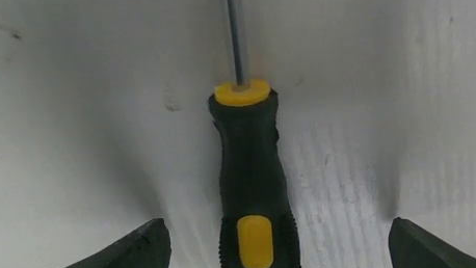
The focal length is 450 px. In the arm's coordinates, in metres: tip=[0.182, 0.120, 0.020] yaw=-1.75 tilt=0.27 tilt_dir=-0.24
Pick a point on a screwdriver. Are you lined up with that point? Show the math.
Screwdriver: pixel (258, 226)
Where the gripper would land: (281, 228)
Error right in the image ≈ -0.007 m
Error up in the image ≈ 0.011 m
Image right, in the arm's axes = (cos(yaw), sin(yaw)) = (cos(-1.75), sin(-1.75)) = (-0.178, -0.984)
Image up, in the arm's axes = (-sin(yaw), cos(yaw)) = (0.984, -0.178)
Move = error right × image right + error up × image up = -0.007 × (-0.178, -0.984) + 0.011 × (0.984, -0.178) = (0.012, 0.005) m
New position = tip + move = (0.182, 0.120) + (0.012, 0.005) = (0.194, 0.125) m
Distance to move = √(0.012² + 0.005²) = 0.013 m
Lined up (within 0.02 m)? 0.013 < 0.02, so yes
